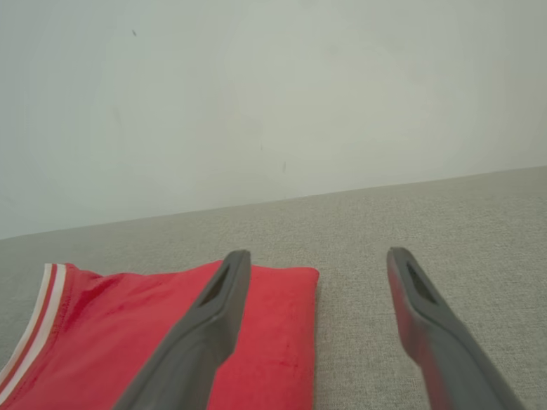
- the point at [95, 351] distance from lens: 22 centimetres.
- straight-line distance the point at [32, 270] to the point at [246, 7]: 45 centimetres.
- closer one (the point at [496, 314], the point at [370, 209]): The point at [496, 314].
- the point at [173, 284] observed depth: 27 centimetres.
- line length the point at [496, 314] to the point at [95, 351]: 26 centimetres.
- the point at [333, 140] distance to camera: 59 centimetres.
